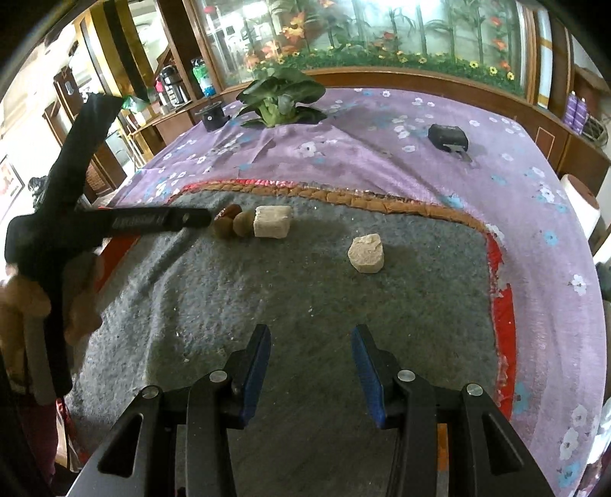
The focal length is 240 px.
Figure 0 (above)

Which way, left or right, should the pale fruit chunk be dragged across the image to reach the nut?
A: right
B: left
B
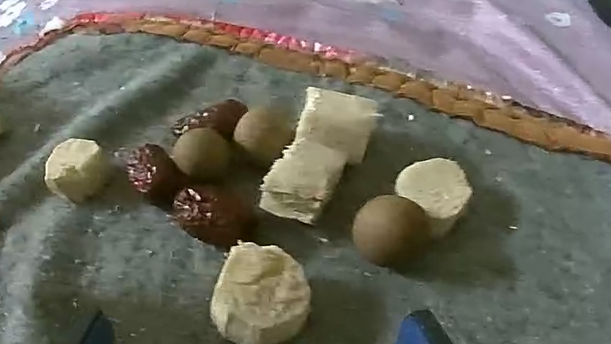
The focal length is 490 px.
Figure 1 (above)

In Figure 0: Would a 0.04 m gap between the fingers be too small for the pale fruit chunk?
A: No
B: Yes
A
